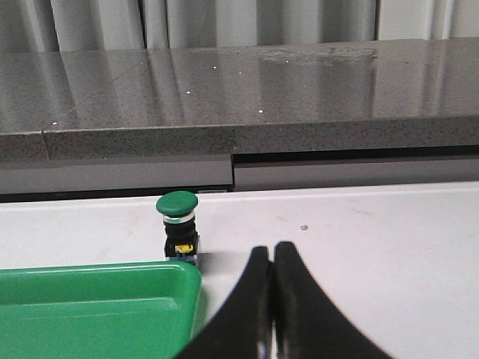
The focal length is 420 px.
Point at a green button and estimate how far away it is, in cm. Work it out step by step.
Pixel: (176, 203)
Opposite edges: (156, 204), (197, 204)
Span in pixels = 197 − 156 = 41 px
True span ≈ 3.7 cm
Distance = focal length × true span ÷ span in pixels = 420 × 3.7 ÷ 41 = 37.9 cm
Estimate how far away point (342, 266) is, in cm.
41.4
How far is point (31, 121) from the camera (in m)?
0.548
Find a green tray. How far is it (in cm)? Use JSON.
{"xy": [97, 319], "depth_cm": 36.1}
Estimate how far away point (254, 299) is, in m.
0.084
